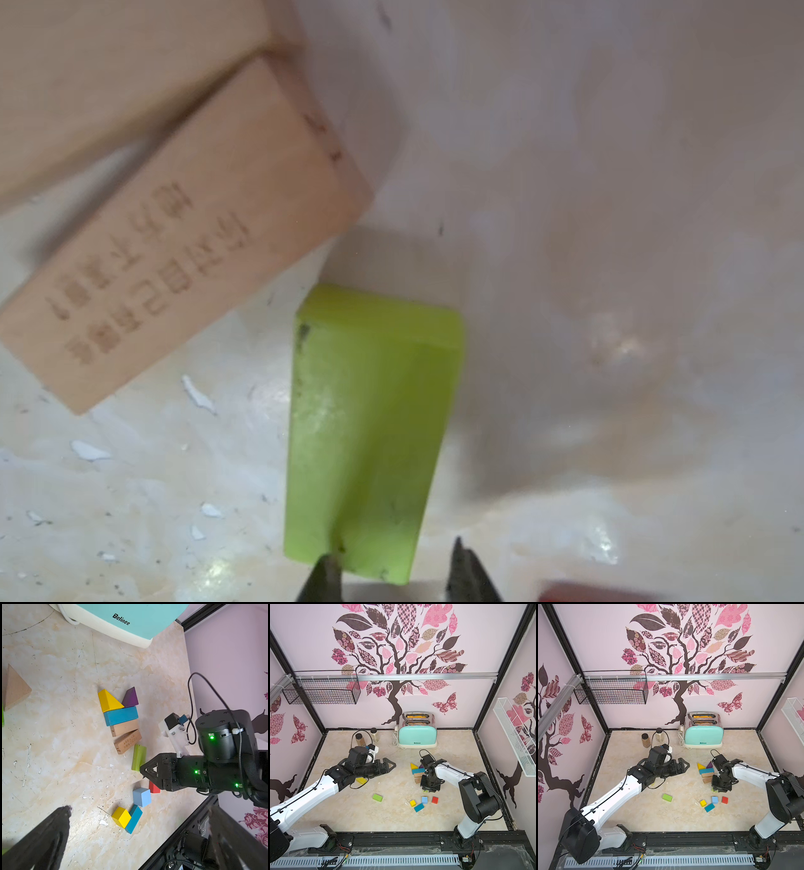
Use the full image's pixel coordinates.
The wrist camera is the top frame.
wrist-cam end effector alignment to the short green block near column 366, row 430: left: 0.6 centimeters and up: 3.6 centimeters
